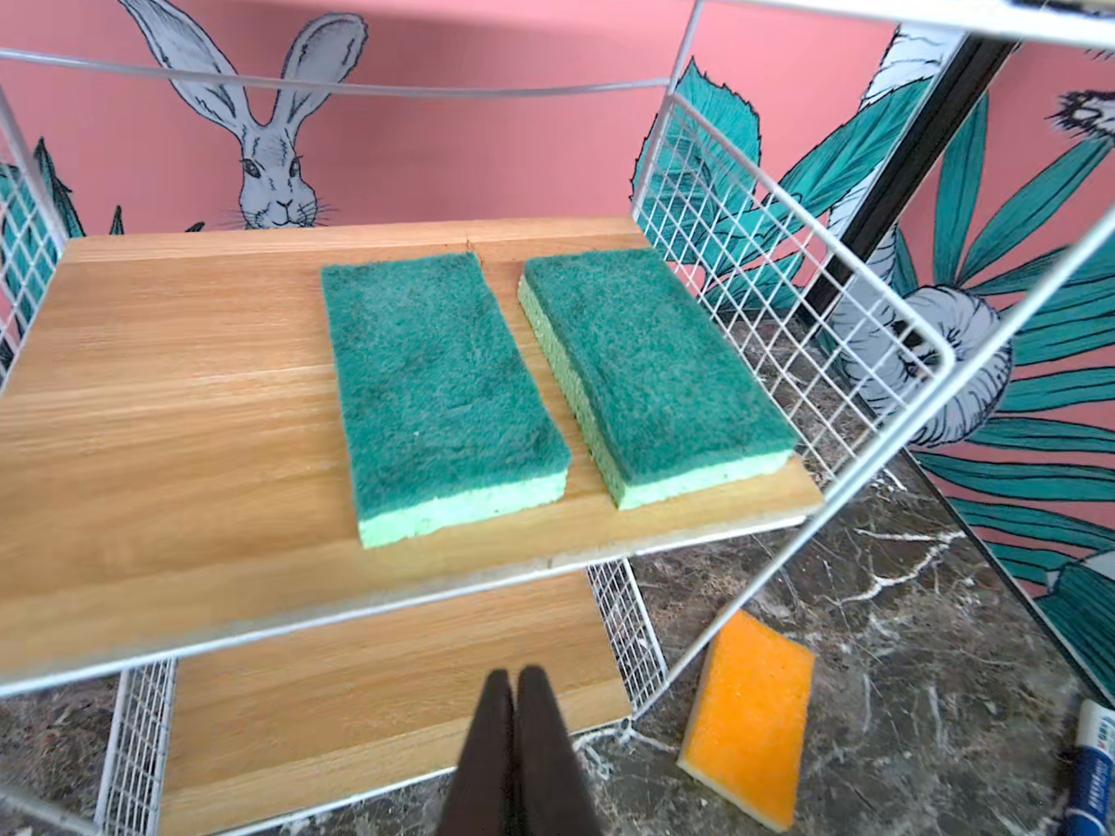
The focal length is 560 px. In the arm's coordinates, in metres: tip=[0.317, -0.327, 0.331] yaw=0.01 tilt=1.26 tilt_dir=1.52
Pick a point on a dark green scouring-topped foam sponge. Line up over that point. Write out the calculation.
Dark green scouring-topped foam sponge: at (682, 423)
Where the gripper would land: below the image
Offset right in the image ≈ 0.071 m
Offset up in the image ≈ 0.098 m
Image right, in the arm's axes = (cos(yaw), sin(yaw)) = (cos(0.01), sin(0.01)) = (1.000, 0.010)
Image up, in the arm's axes = (-sin(yaw), cos(yaw)) = (-0.010, 1.000)
Move = offset right · image right + offset up · image up = 0.071 · (1.000, 0.010) + 0.098 · (-0.010, 1.000) = (0.070, 0.099) m
Target = tip + move = (0.317, -0.327) + (0.070, 0.099) = (0.387, -0.228) m
Length of the move = √(0.070² + 0.099²) = 0.121 m
Already lined up (within 0.02 m)? 0.121 ≥ 0.02, so no
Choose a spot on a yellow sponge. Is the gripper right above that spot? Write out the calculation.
Yellow sponge: at (748, 714)
Where the gripper would land: below the image
Offset right in the image ≈ 0.221 m
Offset up in the image ≈ 0.088 m
Image right, in the arm's axes = (cos(yaw), sin(yaw)) = (cos(0.01), sin(0.01)) = (1.000, 0.010)
Image up, in the arm's axes = (-sin(yaw), cos(yaw)) = (-0.010, 1.000)
Move = offset right · image right + offset up · image up = 0.221 · (1.000, 0.010) + 0.088 · (-0.010, 1.000) = (0.220, 0.090) m
Target = tip + move = (0.317, -0.327) + (0.220, 0.090) = (0.537, -0.237) m
Length of the move = √(0.220² + 0.090²) = 0.238 m
Lined up (within 0.02 m)? 0.238 ≥ 0.02, so no
